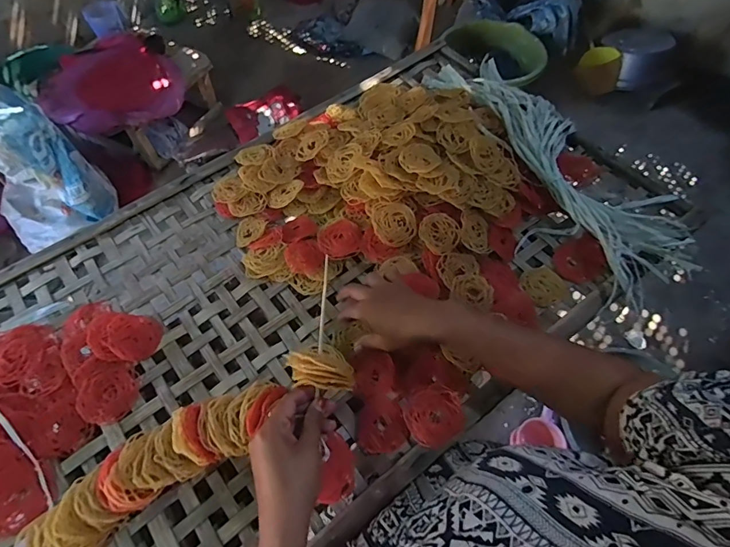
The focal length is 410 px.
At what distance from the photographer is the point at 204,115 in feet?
6.950

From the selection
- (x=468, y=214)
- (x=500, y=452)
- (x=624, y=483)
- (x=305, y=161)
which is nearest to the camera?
(x=624, y=483)

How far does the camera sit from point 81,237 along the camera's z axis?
0.653 metres

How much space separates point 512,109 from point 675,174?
1.632 meters

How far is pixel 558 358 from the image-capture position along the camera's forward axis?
1.443 ft

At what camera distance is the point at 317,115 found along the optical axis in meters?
0.756

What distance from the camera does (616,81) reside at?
2.108 meters

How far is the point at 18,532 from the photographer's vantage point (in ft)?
1.529

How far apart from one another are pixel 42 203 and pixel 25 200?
0.294 feet

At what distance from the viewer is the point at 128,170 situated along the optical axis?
195.5cm

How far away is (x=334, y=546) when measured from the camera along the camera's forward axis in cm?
45.3

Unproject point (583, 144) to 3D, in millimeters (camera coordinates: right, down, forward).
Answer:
(386, -231, 719)

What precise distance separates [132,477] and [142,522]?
0.211 feet

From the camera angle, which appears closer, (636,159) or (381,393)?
(381,393)

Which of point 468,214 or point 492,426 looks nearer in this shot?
point 468,214

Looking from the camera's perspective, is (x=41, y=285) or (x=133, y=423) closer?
(x=133, y=423)

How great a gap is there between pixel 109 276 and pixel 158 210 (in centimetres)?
13.5

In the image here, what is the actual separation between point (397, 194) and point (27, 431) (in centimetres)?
55.2

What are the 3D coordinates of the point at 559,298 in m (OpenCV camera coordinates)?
(0.276, 0.033, 0.588)

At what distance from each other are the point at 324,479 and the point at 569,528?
0.824 feet

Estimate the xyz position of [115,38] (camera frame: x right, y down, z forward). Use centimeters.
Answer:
(-117.8, -111.6, 186.6)

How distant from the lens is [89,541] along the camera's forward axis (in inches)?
17.56

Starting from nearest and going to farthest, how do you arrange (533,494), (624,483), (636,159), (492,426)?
1. (624,483)
2. (533,494)
3. (492,426)
4. (636,159)
